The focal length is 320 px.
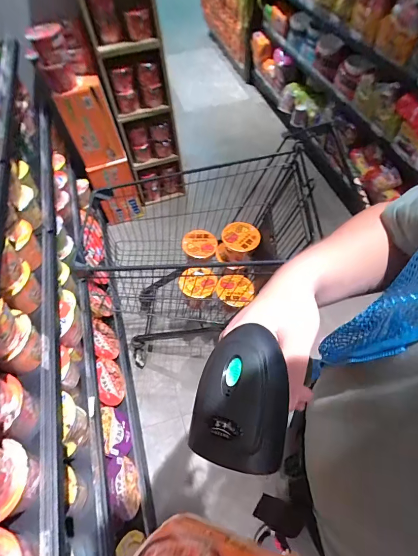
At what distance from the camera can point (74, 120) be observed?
146.0 centimetres

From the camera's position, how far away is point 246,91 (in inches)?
94.99

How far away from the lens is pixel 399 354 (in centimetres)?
25.7

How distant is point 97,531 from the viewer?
84.6 cm

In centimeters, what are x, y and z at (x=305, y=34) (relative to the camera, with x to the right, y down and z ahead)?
(51.8, -130.6, 172.3)

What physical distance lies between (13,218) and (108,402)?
2.431ft

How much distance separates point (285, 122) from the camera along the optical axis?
2089 mm

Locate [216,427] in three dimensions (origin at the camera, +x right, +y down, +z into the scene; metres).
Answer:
(0.005, 0.097, 0.207)

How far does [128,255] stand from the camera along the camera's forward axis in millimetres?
1307

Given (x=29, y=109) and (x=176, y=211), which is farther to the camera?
(x=176, y=211)

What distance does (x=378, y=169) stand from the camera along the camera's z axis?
1573 mm

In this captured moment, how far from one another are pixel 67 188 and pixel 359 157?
1.467 meters

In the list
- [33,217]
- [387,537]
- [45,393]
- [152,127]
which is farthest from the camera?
[152,127]

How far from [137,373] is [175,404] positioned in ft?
0.752

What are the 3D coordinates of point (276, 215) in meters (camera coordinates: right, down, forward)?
(0.222, -0.205, 1.062)

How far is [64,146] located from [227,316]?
3.769 ft

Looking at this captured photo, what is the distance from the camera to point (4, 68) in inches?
45.06

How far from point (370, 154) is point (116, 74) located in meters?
1.270

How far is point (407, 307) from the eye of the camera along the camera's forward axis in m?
0.255

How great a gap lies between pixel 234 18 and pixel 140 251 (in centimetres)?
204.3

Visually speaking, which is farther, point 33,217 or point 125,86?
point 125,86

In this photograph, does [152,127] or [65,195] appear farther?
[152,127]

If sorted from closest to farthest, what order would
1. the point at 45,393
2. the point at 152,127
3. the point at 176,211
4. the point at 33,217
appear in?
the point at 45,393, the point at 33,217, the point at 152,127, the point at 176,211
